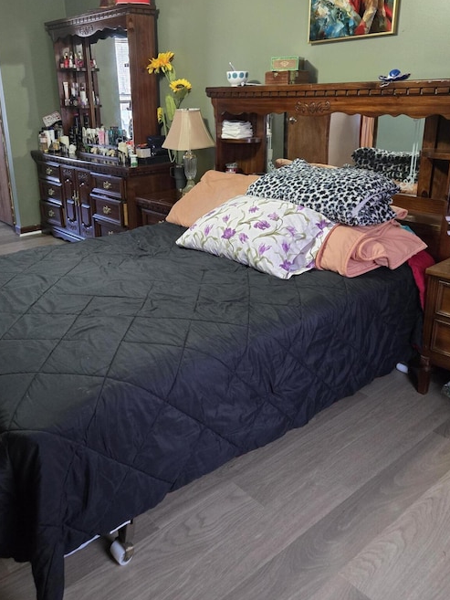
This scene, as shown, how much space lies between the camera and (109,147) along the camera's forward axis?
14.2ft

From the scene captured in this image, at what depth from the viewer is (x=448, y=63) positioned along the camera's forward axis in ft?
8.18

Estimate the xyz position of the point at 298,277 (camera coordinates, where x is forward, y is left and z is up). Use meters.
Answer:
(2.24, -0.30, 0.10)

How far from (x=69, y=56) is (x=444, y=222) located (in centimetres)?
374

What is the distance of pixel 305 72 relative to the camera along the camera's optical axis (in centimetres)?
300

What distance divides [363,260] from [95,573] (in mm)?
1534

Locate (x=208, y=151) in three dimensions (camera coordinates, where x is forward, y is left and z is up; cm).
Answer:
(389, 12, 110)

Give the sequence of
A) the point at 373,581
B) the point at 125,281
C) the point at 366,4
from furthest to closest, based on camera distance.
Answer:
the point at 366,4, the point at 125,281, the point at 373,581

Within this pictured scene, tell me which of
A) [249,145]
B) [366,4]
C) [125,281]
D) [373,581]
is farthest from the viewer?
[249,145]

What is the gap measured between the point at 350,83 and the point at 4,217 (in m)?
4.11

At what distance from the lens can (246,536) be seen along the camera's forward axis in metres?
1.75

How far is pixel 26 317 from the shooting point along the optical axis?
1870mm

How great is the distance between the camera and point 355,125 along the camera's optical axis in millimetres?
2765

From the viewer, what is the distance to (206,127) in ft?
12.4

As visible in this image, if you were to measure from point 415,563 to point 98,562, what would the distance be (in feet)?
3.13

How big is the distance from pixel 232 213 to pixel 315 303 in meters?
0.71

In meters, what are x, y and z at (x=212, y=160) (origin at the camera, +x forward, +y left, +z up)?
(3.88, 0.09, 1.03)

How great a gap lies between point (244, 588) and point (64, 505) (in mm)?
590

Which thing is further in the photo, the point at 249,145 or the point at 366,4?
the point at 249,145

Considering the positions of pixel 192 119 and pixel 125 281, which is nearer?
pixel 125 281

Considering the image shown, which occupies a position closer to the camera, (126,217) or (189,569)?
(189,569)

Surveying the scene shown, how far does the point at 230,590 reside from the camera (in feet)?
5.14

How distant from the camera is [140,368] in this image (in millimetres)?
1543
